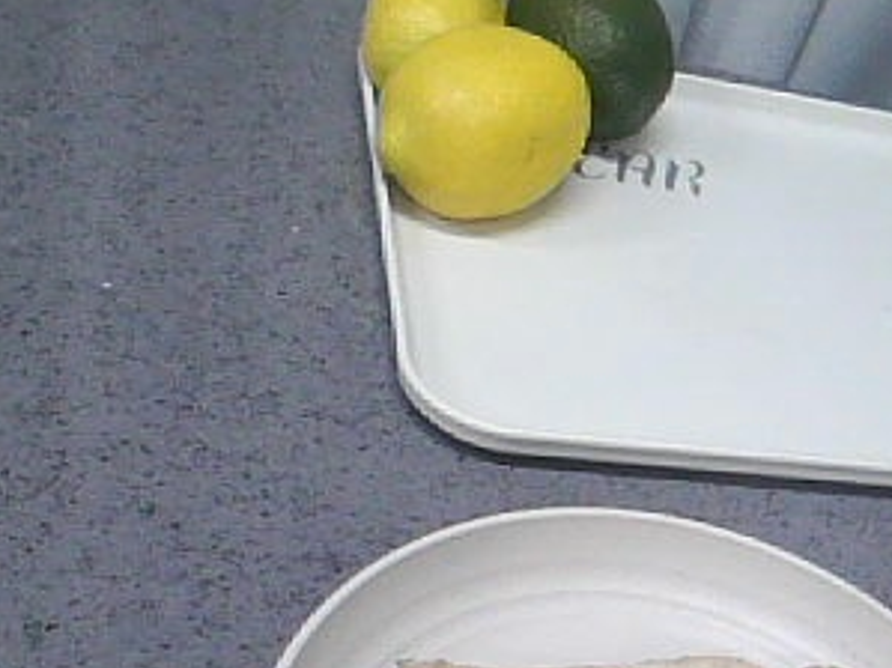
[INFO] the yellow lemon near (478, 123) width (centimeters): 7.3
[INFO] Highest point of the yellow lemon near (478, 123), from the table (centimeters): 6.1
